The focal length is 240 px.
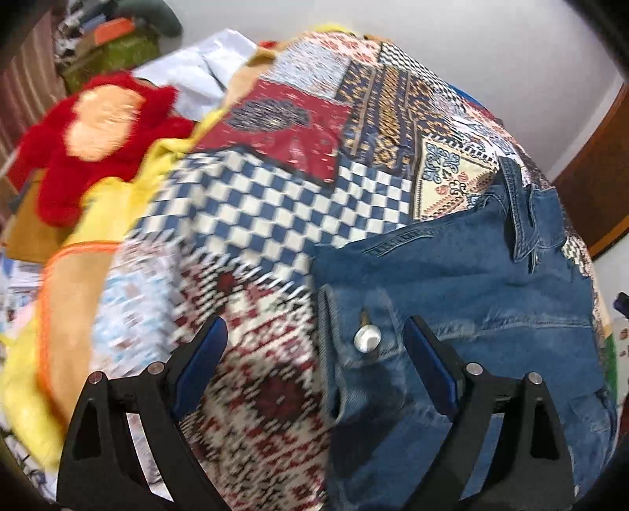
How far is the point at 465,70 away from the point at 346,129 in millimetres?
1409

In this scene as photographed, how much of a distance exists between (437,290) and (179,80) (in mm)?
574

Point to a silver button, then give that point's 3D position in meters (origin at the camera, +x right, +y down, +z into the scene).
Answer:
(368, 339), at (0.033, 0.056, 0.147)

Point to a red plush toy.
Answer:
(98,134)

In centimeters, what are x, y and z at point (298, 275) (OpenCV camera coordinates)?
(-1.6, 1.9, 20.1)

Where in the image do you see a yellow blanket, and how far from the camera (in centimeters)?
(114, 204), 15.3 centimeters

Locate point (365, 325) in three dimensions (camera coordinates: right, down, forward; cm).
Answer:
(3.3, 4.9, 15.6)

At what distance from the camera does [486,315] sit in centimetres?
16.5

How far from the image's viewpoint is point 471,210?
21.0 centimetres

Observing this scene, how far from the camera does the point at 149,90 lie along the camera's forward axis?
25.5 centimetres

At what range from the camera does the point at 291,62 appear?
0.320 metres

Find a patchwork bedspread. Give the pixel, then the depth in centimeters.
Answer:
(252, 204), 19.0 centimeters

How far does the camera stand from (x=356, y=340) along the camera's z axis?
5.91 inches

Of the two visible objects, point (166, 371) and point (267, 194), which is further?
point (267, 194)

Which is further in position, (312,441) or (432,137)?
(432,137)

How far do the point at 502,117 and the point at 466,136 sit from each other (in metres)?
1.541

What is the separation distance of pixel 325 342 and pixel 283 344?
3.6cm

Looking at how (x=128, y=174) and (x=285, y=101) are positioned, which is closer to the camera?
(x=128, y=174)

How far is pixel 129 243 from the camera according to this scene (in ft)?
0.418

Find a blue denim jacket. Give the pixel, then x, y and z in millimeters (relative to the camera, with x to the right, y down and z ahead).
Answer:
[464,283], at (125, 26, 176)

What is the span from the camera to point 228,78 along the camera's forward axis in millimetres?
446

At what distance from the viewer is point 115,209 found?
0.488 ft
